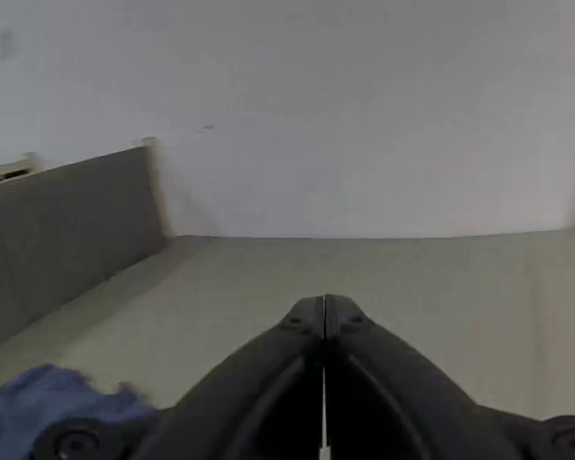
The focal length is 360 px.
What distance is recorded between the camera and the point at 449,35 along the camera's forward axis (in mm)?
807

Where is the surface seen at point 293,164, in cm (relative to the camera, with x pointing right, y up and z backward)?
(1.7, 20.6, -112.5)

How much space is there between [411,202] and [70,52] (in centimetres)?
159.2

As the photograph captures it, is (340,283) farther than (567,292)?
Yes

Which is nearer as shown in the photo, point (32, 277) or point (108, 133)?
point (32, 277)

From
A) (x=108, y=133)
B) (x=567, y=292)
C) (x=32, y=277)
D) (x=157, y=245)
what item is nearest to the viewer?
(x=567, y=292)

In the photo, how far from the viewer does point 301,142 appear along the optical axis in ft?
3.562

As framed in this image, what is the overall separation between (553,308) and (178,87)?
1292 mm

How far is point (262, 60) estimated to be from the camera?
1.028 metres

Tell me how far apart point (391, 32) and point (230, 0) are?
0.540 metres

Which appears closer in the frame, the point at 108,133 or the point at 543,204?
the point at 543,204

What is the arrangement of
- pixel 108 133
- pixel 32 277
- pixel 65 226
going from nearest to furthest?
pixel 32 277 < pixel 65 226 < pixel 108 133

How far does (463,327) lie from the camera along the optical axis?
2.023 ft

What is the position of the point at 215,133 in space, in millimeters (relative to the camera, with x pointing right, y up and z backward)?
(-252, 325, -1187)

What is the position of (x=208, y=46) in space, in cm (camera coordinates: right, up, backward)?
(-28.1, 60.4, -107.6)

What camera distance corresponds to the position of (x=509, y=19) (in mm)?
724

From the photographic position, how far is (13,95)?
1619 millimetres

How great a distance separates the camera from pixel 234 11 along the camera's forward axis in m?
0.998

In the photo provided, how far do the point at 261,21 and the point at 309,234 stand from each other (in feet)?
2.339

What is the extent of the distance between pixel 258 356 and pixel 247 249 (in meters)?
1.097

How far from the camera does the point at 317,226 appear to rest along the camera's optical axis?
1172 mm

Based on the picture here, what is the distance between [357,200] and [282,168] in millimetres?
264

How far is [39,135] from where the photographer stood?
161.0 cm
